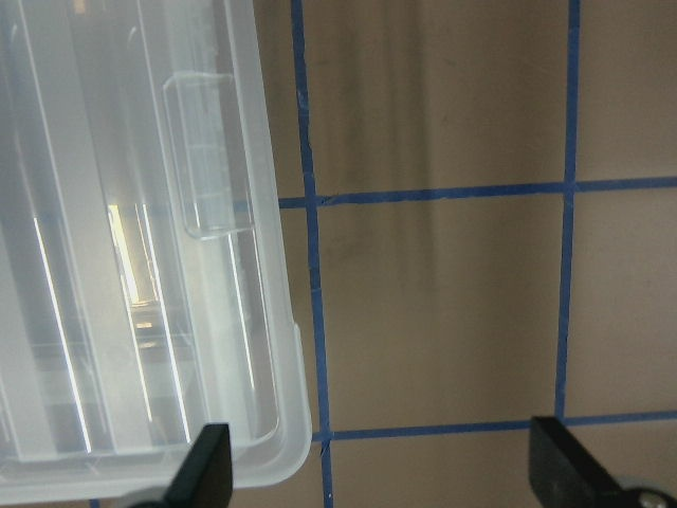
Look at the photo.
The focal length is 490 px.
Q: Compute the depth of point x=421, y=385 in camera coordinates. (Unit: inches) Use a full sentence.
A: In camera coordinates, point x=421, y=385 has a depth of 19.4 in.
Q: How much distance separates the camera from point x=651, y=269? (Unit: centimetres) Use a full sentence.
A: In camera coordinates, point x=651, y=269 has a depth of 47.1 cm.
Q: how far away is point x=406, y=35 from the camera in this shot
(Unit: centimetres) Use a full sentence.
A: Seen from the camera, point x=406, y=35 lies at a depth of 42.6 cm.
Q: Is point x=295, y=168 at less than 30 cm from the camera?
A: No
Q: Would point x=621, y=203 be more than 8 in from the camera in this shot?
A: Yes
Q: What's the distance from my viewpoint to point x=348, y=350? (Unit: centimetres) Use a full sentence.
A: From where the picture was taken, point x=348, y=350 is about 48.4 cm away.
